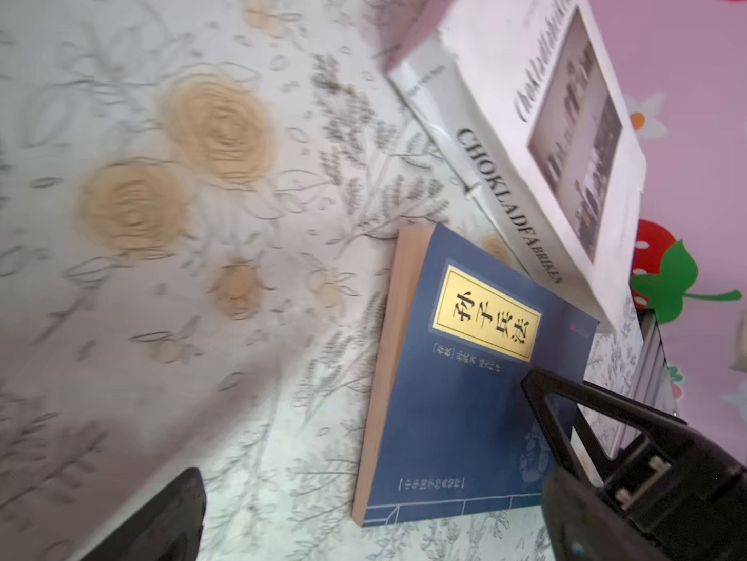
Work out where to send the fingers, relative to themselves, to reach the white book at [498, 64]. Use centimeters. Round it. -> 7 cm right, 11 cm up and 15 cm forward
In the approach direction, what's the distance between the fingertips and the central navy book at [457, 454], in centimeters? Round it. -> roughly 6 cm
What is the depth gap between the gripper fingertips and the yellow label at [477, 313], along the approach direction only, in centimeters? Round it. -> roughly 10 cm
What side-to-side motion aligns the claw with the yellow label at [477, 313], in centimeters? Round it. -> 6 cm right
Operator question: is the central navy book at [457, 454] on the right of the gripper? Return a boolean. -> true
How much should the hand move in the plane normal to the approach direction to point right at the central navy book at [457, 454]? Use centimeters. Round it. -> 4 cm right and 7 cm down
